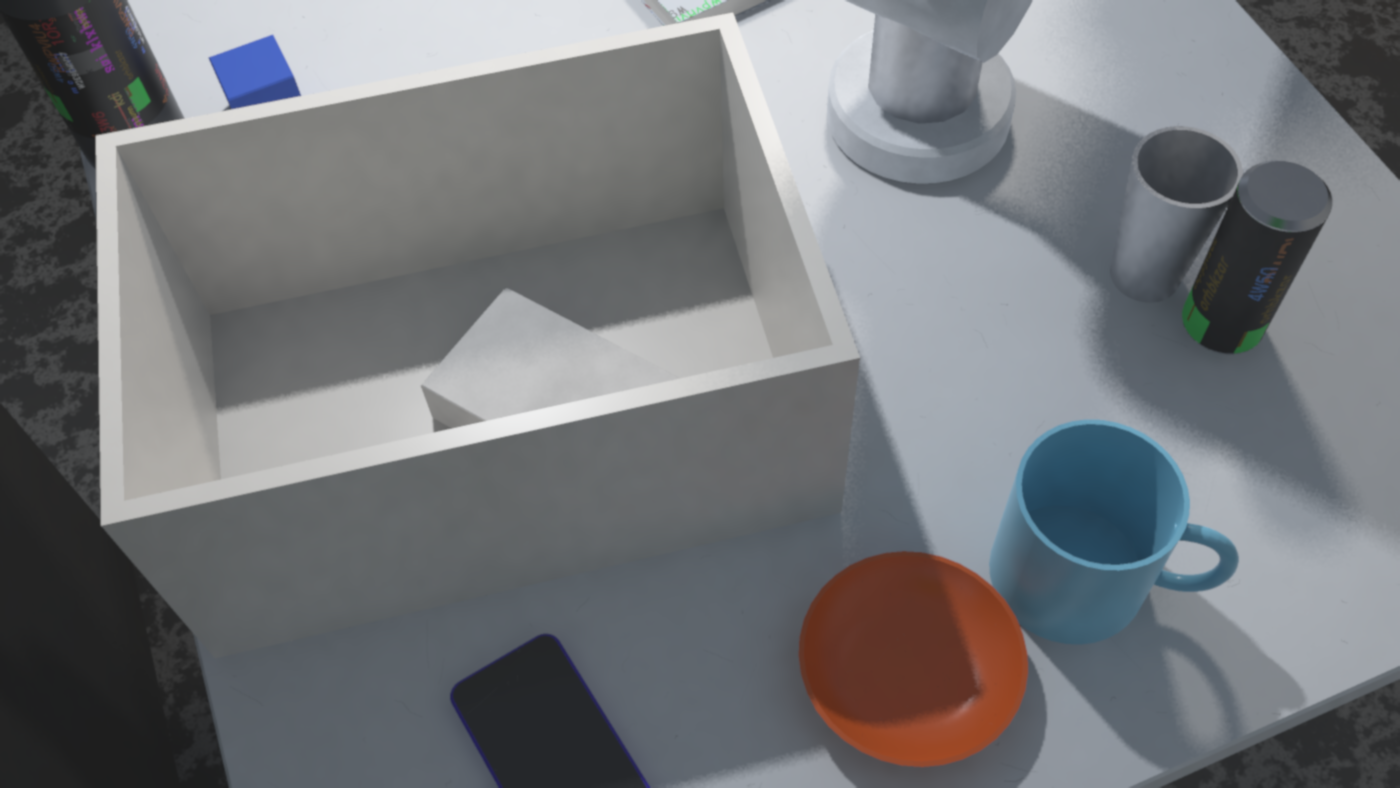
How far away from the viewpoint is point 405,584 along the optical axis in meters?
0.798

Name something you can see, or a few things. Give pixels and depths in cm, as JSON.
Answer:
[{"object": "can", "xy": [1255, 255], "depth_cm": 82.3}, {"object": "cup", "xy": [1164, 223], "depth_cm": 85.6}]

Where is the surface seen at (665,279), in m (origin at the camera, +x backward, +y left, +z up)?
(-0.952, 0.023, 0.078)

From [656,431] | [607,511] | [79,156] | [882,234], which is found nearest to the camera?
[656,431]

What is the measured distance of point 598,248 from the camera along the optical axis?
3.175 ft

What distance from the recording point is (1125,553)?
2.729 ft

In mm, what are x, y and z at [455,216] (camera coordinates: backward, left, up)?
(-924, 161, 117)

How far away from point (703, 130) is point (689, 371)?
0.157m

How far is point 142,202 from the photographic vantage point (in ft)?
2.747

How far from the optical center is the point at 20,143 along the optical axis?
7.486ft

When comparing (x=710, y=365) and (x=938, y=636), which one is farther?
(x=710, y=365)

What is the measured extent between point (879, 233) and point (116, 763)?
40.91 inches

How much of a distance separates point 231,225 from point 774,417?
38.1 centimetres

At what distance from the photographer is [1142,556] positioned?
821mm

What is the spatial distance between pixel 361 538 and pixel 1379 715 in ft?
4.688

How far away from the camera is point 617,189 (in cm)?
94.1

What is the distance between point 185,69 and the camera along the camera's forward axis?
42.40 inches

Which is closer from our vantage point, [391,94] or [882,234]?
[391,94]
